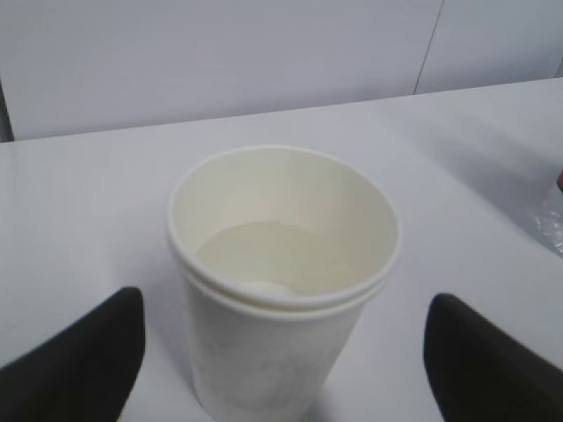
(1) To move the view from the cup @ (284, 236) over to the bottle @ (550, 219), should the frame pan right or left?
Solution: right
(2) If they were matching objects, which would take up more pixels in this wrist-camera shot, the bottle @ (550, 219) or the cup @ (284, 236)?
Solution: the cup
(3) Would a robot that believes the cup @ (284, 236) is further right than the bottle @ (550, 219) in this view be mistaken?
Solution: yes
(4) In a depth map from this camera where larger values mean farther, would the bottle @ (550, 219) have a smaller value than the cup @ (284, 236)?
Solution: no
